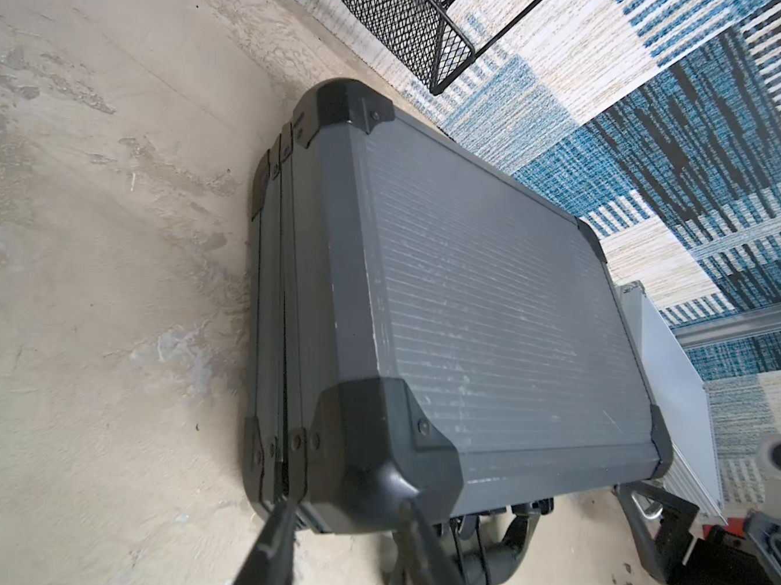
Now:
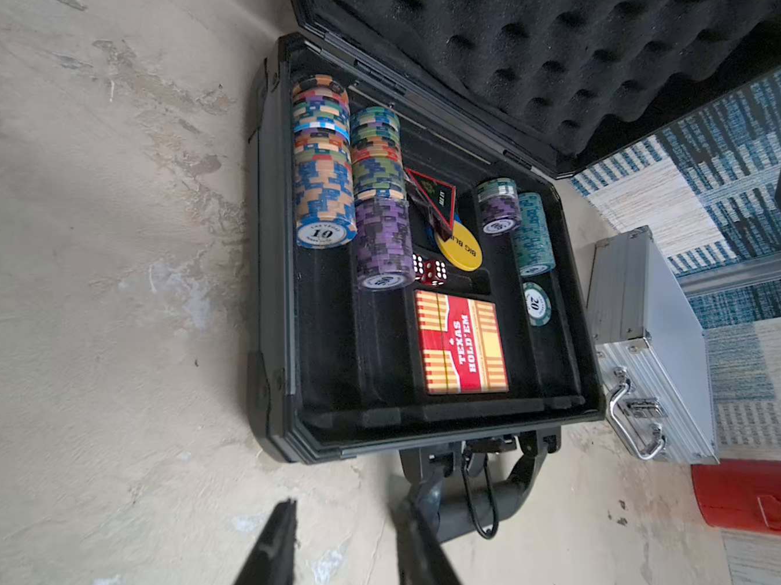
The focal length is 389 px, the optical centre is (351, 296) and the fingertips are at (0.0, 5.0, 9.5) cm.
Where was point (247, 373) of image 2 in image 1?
[244, 437]
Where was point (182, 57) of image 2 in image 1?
[196, 147]
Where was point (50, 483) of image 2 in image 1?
[58, 546]
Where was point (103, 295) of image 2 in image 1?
[115, 366]
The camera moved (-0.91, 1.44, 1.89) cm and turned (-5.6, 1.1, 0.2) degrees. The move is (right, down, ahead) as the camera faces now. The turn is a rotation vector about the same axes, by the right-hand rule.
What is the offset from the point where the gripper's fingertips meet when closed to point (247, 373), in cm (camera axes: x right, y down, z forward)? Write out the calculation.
In image 1: (244, 437)
Lens distortion: small, but non-square pixels can throw off triangulation
Depth by eye: about 19.8 cm
Right of the camera: about -5.3 cm
Down from the camera: about 3.7 cm
From the fingertips = (right, down, depth) - fingertips = (-5.3, 3.7, 19.8) - (0.0, 5.0, 9.5) = (-5.3, -1.3, 10.3) cm
Would closing now pinch that exact spot? no
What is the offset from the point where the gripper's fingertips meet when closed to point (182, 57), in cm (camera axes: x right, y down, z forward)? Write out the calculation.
In image 1: (196, 147)
Lens distortion: small, but non-square pixels can throw off triangulation
Depth by eye: about 23.0 cm
Right of the camera: about -9.9 cm
Down from the camera: about -13.2 cm
From the fingertips = (right, down, depth) - fingertips = (-9.9, -13.2, 23.0) - (0.0, 5.0, 9.5) = (-9.9, -18.2, 13.5) cm
Would closing now pinch that exact spot? no
